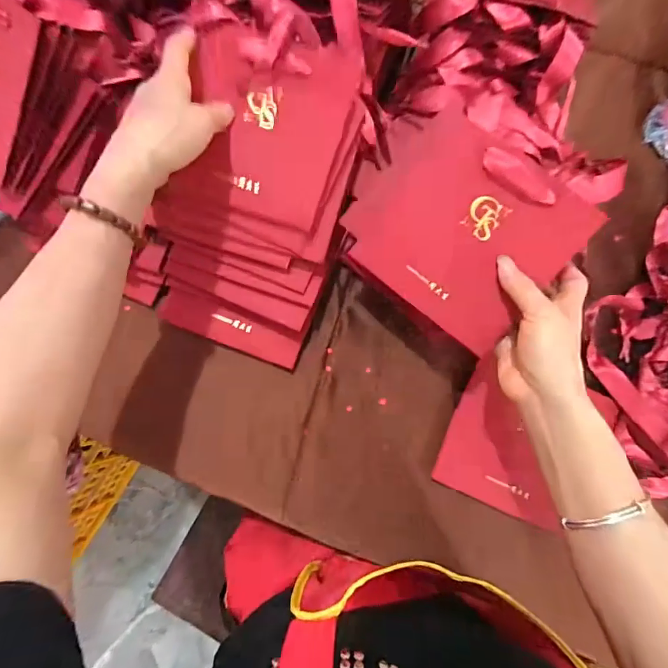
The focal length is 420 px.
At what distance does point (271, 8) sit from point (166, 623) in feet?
3.38

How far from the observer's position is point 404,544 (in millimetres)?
383

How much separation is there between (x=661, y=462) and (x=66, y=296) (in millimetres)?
506

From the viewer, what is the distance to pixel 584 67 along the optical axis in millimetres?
469

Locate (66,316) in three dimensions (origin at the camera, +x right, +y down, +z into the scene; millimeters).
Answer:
(-161, -11, 246)

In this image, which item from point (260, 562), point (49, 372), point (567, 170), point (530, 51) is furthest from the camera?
point (260, 562)

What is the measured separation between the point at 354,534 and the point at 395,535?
0.124ft

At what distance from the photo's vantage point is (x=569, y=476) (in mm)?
292

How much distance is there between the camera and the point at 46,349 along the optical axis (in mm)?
239

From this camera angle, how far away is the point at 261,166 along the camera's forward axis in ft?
1.15

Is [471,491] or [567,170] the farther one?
[471,491]

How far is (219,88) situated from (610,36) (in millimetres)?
458

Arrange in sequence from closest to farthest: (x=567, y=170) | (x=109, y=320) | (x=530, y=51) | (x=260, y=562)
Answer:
(x=109, y=320) → (x=567, y=170) → (x=530, y=51) → (x=260, y=562)

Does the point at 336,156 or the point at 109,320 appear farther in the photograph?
the point at 336,156

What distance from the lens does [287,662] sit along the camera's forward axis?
199 millimetres

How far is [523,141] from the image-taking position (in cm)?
34.6

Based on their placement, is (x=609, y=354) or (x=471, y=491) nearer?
(x=471, y=491)

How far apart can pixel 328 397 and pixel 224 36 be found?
326 millimetres

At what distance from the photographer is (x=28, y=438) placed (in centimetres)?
22.6

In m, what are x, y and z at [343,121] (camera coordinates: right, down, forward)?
(0.008, -0.178, 0.348)

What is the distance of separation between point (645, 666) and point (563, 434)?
140 millimetres

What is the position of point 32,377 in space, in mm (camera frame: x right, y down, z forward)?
(-173, 25, 234)

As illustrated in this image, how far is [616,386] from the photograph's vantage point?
0.41 metres
